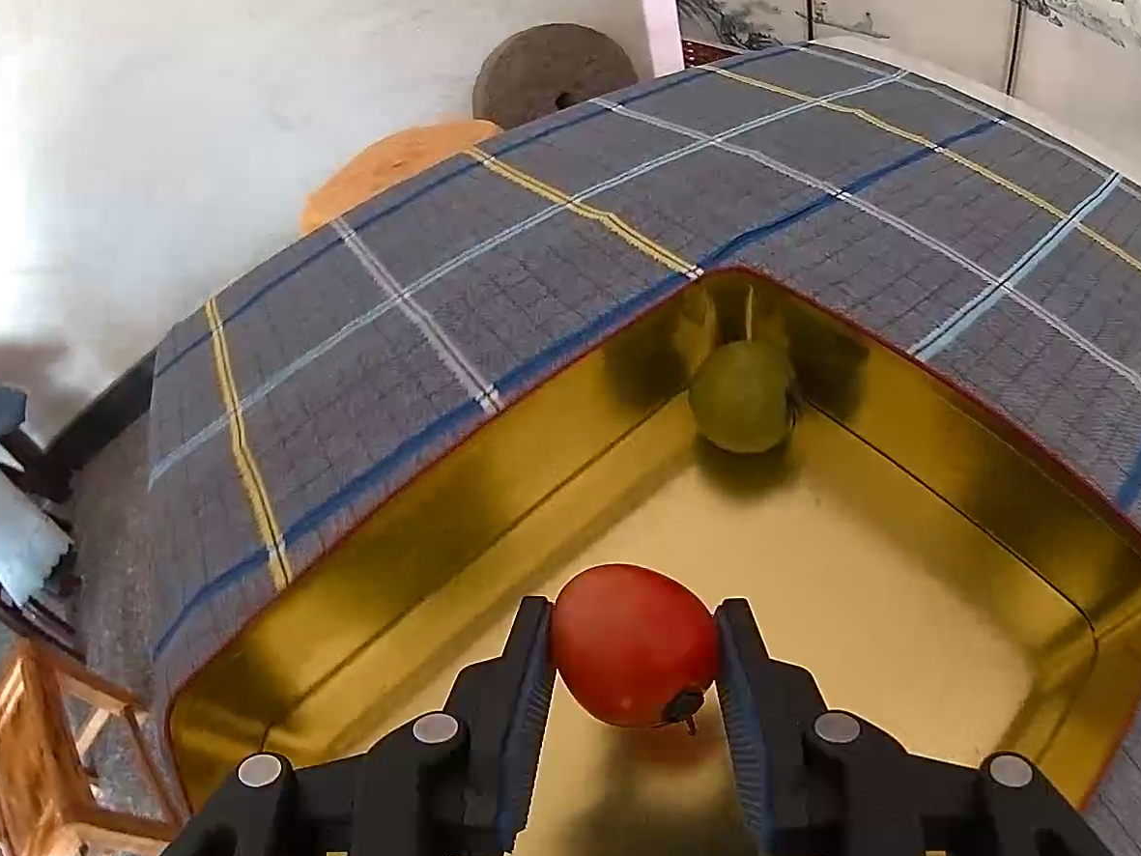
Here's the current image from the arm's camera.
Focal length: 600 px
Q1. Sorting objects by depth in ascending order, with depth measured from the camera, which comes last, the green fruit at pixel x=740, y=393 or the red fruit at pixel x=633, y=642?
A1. the green fruit

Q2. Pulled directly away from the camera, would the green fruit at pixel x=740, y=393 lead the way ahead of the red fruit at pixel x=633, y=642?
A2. yes

